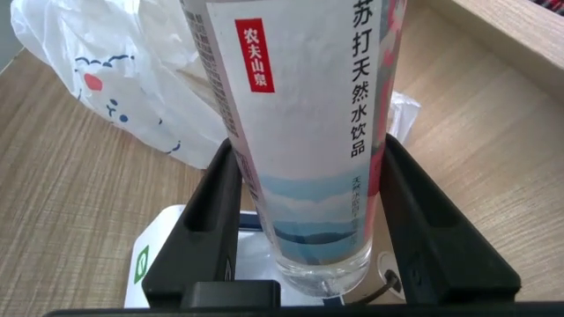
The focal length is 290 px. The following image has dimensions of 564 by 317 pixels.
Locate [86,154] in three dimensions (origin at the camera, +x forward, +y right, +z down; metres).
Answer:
(0.219, -0.148, -0.002)

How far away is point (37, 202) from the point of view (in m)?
0.180

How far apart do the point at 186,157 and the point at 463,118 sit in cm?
37.2

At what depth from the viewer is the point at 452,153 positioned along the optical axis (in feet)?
1.318

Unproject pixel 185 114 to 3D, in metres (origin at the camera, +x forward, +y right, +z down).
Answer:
(0.208, -0.069, -0.030)

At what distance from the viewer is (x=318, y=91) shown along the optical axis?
6.5 cm

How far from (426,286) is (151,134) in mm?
227

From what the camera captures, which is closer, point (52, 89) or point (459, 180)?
point (52, 89)

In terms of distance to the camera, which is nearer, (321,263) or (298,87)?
(298,87)

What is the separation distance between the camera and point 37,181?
187 mm

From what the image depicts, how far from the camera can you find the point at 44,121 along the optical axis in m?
0.215

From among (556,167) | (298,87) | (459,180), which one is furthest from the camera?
(459,180)

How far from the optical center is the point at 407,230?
0.088 m

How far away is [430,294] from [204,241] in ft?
0.200

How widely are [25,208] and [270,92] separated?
7.59 inches

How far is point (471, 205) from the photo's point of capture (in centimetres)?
36.4

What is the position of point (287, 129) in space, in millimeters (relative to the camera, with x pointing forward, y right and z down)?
(73, 2, -7)

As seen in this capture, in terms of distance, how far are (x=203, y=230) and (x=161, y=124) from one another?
0.170 meters

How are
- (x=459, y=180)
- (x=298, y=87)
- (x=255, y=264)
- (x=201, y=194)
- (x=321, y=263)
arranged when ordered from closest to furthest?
(x=298, y=87) < (x=201, y=194) < (x=321, y=263) < (x=255, y=264) < (x=459, y=180)

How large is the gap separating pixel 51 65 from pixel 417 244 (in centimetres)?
27.9

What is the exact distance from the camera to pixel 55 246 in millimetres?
172

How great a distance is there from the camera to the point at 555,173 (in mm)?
308

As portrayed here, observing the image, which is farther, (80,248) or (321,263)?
(80,248)
